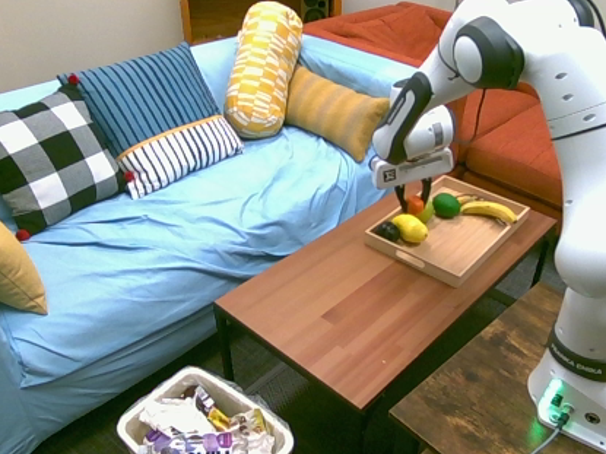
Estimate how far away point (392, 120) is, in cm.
114.9
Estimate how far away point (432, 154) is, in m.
1.354
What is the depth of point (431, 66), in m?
1.034
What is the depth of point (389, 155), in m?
1.193
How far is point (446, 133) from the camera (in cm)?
120.9
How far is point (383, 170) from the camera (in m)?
1.359
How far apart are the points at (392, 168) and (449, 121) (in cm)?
20.5
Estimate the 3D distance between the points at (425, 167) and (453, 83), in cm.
37.9
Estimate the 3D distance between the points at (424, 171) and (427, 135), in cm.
20.8
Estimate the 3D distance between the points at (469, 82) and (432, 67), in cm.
7.0
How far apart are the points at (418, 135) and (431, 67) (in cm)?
17.6
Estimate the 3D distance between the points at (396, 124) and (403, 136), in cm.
2.7
